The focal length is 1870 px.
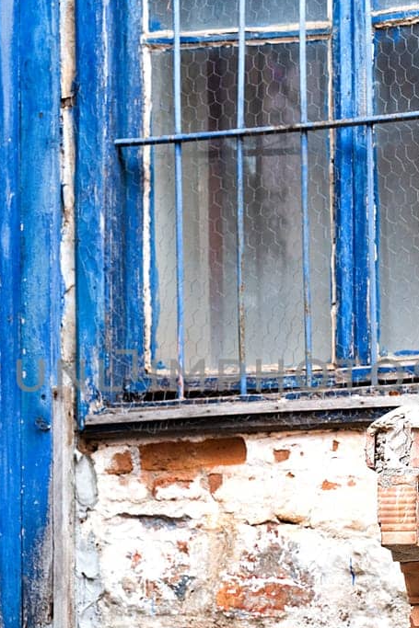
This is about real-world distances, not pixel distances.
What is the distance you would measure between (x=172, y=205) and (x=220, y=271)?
248 millimetres

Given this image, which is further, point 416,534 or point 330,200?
point 330,200

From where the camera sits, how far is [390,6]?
17.5ft

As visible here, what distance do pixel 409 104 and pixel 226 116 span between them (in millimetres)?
531

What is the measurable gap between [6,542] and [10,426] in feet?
1.06

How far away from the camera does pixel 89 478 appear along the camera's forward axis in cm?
531

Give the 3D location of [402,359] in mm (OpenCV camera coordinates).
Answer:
(536, 125, 5182)

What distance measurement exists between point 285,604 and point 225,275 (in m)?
0.96

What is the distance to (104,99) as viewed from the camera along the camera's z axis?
543 cm

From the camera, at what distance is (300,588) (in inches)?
200

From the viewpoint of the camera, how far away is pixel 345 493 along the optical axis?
5.06 meters

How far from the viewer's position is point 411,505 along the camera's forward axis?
3.56m

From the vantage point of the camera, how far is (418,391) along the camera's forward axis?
510cm

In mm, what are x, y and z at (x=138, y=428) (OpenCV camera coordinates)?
(-199, 320, 5241)

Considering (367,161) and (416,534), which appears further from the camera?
(367,161)

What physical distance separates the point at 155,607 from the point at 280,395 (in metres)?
0.69

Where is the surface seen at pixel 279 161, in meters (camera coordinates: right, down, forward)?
(0.20, -0.44, 5.35)

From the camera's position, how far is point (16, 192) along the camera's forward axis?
17.7 ft

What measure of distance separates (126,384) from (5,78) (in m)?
0.94

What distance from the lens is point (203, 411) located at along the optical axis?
5.15m
